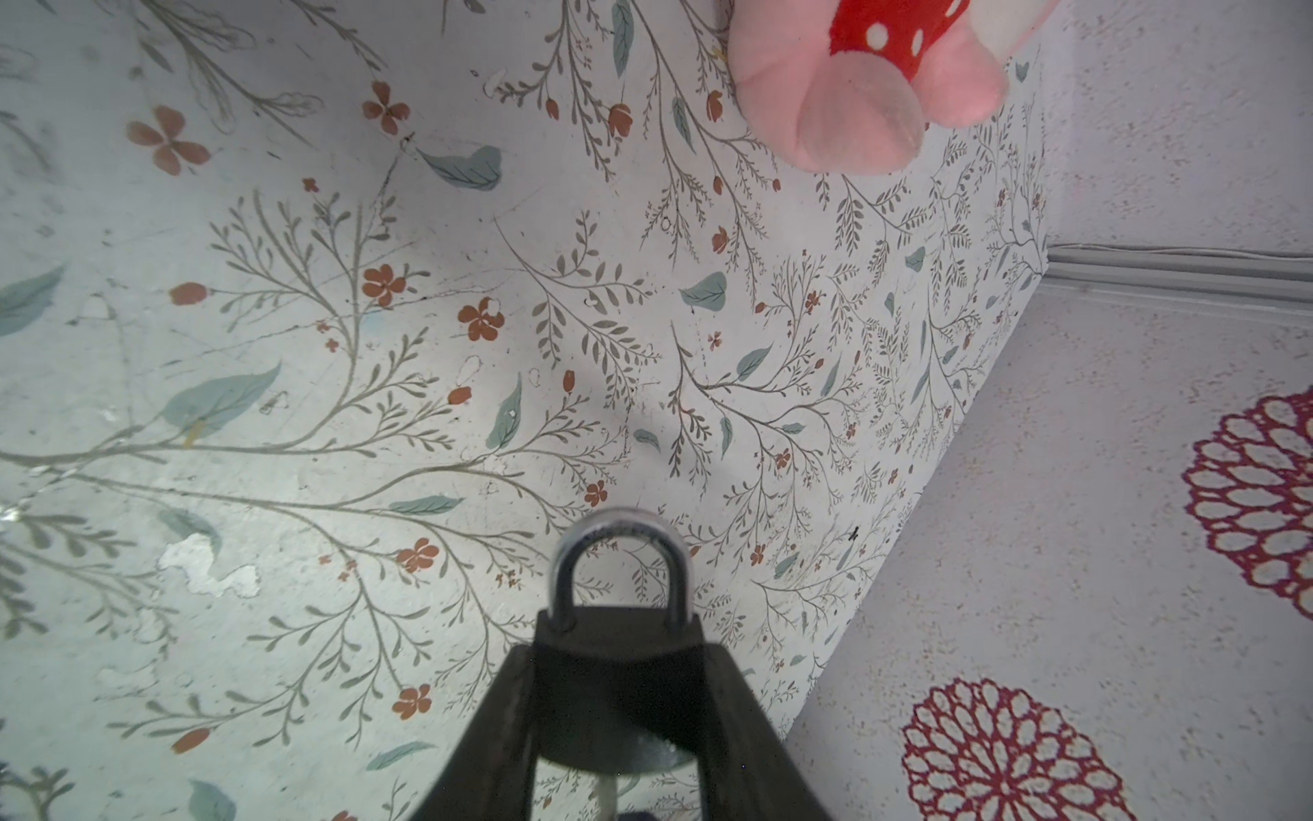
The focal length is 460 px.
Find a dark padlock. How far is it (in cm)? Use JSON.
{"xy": [617, 659], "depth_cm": 8.0}
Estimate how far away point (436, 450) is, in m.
0.184
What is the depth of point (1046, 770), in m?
0.430
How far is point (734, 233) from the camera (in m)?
0.241
